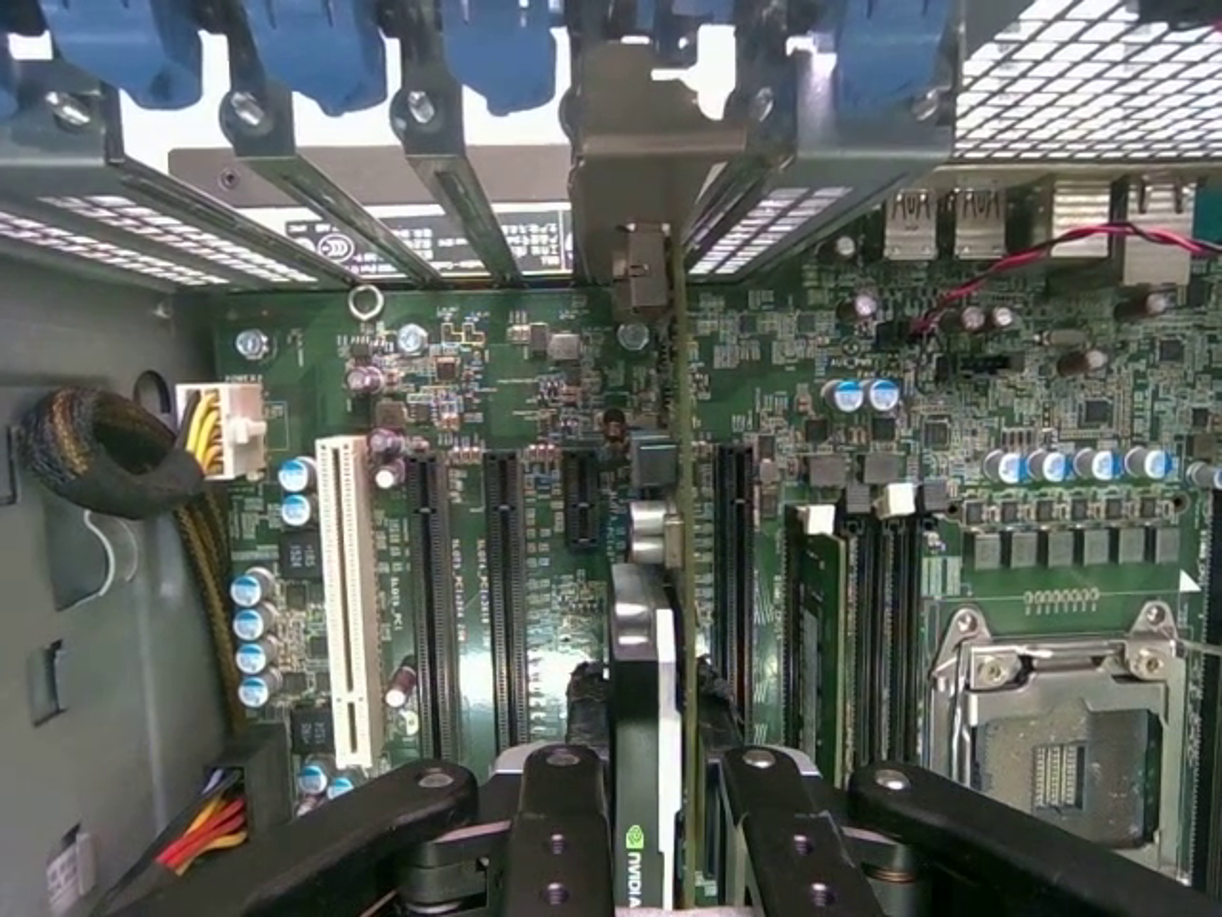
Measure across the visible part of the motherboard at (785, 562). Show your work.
Real size ≈ 27.4 cm
Edges: (233, 552), (1208, 571)
Apparent size = sqrt((1208 - 233)^2 + (571 - 552)^2) = 975 px
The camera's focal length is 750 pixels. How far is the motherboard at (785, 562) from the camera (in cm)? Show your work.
Distance = focal length * real size / apparent size = 750 * 27.4 / 975 = 21.1 cm
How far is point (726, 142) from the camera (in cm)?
9.0
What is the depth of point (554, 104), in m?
0.089
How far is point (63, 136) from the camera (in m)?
0.088
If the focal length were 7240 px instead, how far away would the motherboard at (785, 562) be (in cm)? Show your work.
Distance = focal length * real size / apparent size = 7240 * 27.4 / 975 = 203.5 cm
